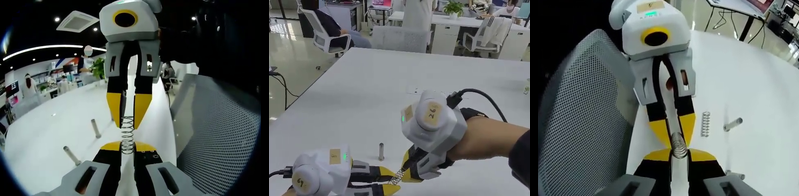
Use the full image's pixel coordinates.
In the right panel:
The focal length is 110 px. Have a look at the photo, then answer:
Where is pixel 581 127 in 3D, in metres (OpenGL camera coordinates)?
(-0.148, -0.048, -0.144)

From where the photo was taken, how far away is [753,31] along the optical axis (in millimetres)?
1944

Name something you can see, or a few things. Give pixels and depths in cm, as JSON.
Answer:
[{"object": "pin", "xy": [733, 124], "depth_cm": 18.5}]

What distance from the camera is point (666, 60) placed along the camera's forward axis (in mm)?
149

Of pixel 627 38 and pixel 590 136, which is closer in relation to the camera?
pixel 627 38

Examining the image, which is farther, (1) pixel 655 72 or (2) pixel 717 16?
(2) pixel 717 16

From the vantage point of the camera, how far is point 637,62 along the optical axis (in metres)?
0.137

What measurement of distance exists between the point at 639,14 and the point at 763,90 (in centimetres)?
38.2

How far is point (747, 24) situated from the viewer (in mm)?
490

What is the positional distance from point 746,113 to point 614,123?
31.0cm

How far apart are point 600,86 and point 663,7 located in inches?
6.69

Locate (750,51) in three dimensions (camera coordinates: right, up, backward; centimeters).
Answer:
(33.8, 19.8, -35.8)

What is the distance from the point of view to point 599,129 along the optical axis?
0.181m

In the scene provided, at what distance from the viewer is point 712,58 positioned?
12.81 inches

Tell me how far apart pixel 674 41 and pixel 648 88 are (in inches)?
2.55

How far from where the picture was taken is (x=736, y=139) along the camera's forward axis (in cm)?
20.8

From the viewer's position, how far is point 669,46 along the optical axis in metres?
0.118

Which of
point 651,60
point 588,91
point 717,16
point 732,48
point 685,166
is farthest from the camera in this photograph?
point 717,16
